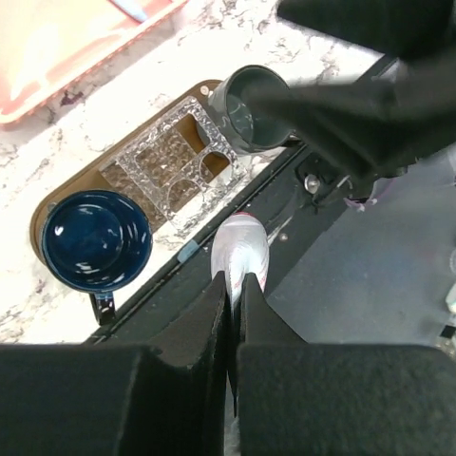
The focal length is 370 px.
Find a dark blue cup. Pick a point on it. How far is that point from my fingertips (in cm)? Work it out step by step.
Where the fingertips would meet: pixel (237, 279), depth ≈ 14.9 cm
Dark blue cup: pixel (96, 237), depth ≈ 38.6 cm
Ahead = object depth - fingertip depth = 38.6 - 14.9 = 23.7 cm
Right of the fingertips ≈ -15.8 cm
Down from the fingertips ≈ -1.4 cm
Straight-line distance = √(ahead² + right² + down²) = √(23.7² + (-15.8)² + (-1.4)²) = 28.5 cm
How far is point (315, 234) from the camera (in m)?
0.591
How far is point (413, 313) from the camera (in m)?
0.733
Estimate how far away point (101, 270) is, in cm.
37.3
